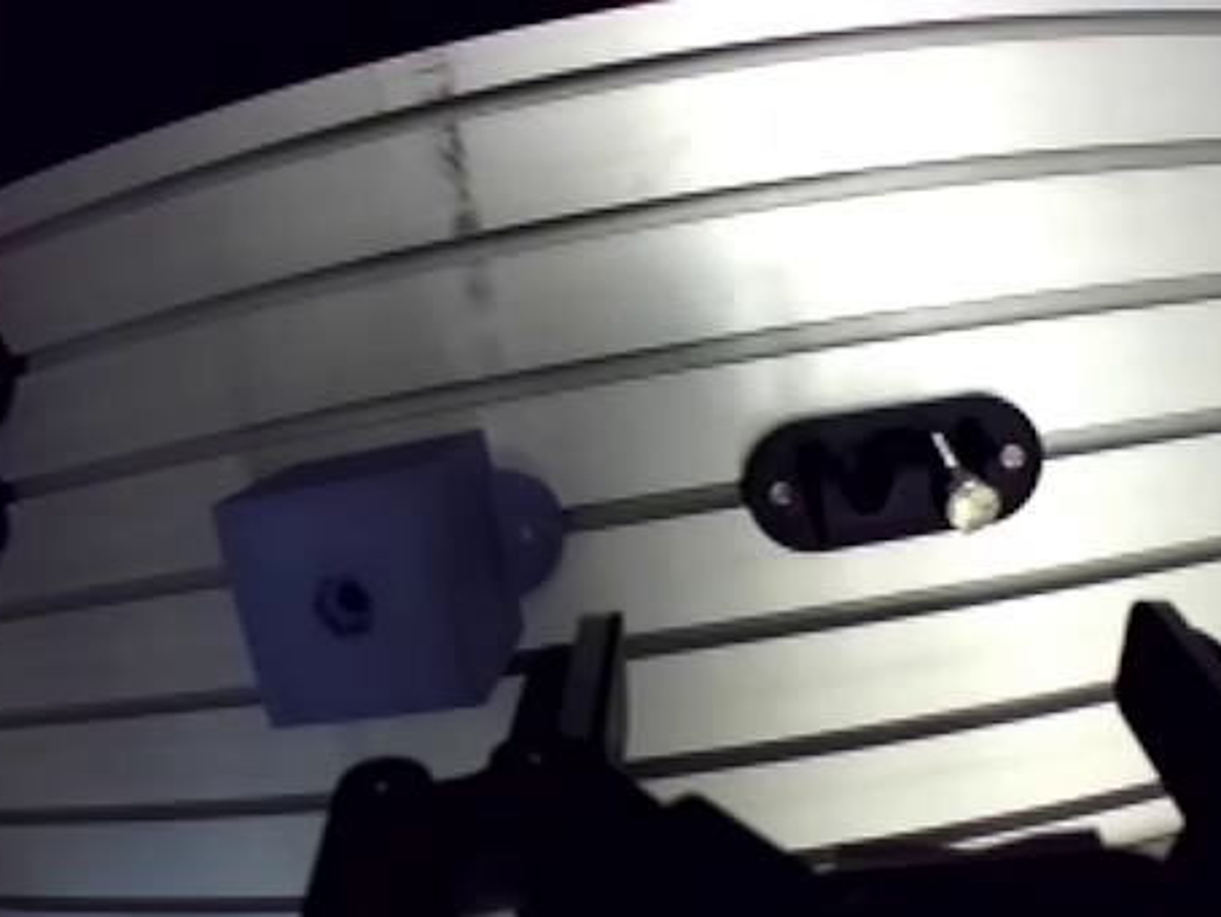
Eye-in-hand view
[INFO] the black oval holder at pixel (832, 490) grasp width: 0.045 metres.
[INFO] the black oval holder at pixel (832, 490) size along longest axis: 0.106 metres.
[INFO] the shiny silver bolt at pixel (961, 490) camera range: 0.305 metres.
